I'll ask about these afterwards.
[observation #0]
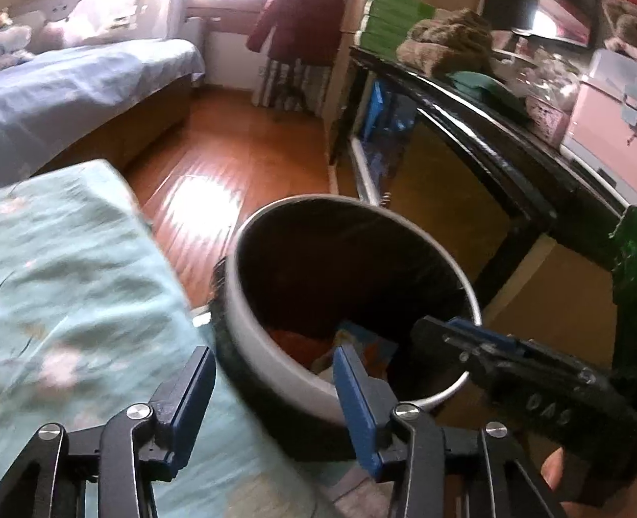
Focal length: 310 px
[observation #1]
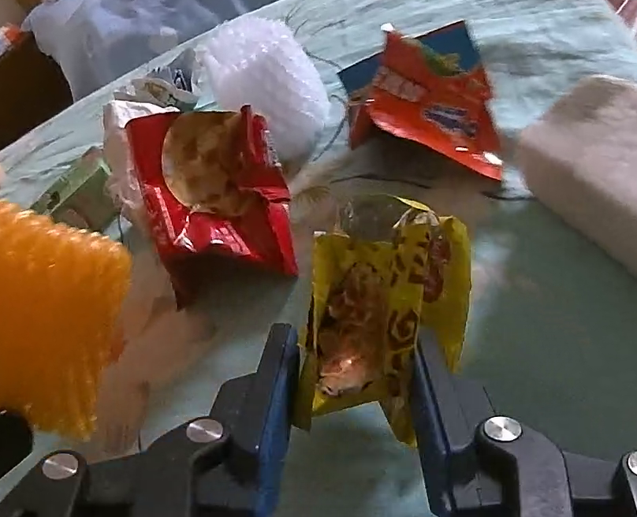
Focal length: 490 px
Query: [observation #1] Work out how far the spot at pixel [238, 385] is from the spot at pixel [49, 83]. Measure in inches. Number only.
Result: 90.1
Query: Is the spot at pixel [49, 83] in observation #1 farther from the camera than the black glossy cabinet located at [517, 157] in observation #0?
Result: Yes.
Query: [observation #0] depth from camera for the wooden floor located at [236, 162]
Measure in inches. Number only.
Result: 55.1
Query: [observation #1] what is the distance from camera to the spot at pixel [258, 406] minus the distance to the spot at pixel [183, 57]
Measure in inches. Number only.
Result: -9.1
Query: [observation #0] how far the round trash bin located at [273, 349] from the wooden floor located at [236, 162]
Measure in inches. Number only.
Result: 54.6
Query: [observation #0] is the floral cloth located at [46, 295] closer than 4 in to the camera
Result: No.
